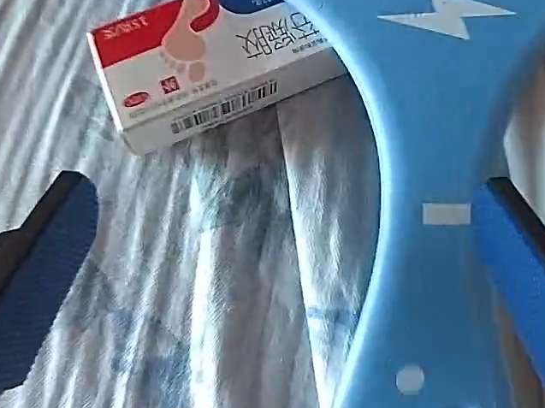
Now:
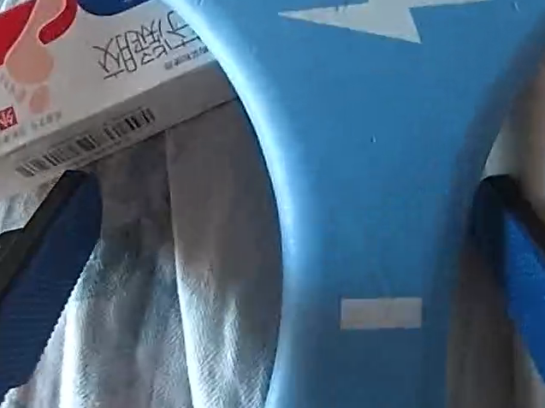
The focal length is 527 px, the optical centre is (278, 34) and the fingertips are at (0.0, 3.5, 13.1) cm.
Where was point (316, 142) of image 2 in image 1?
[404, 102]
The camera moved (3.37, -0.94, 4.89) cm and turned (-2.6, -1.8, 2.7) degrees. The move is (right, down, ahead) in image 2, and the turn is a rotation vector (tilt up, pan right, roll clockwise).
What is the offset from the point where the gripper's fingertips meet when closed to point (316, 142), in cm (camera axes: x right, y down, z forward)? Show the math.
Match in image 1: (404, 102)
Lens distortion: small
With the camera's turn undone = (404, 102) rotated by (2.6, 1.8, -2.7) degrees = (424, 72)
Shift in x = 424 - 316 = 108 px
Pixels from centre = 424 - 278 = 146 px
Depth = (focal length * move right - pixels from centre * move ahead) / shift = (527 * 3.37 - 146 * 4.89) / 108 = (1775.99 - 713.94) / 108 = 1062.05 / 108 = 9.8 cm
Right of the camera = (x - centre x) * depth / focal length = (316 - 278) * 9.8 / 527 = 0.7 cm
Down from the camera = (y - centre y) * depth / focal length = (142 - 34) * 9.8 / 527 = 2.0 cm
Offset = (right, down, depth) - fingertips = (0.7, 2.0, 9.8) - (0.0, 3.5, 13.1) = (0.7, -1.5, -3.3) cm
Between the fingers? no
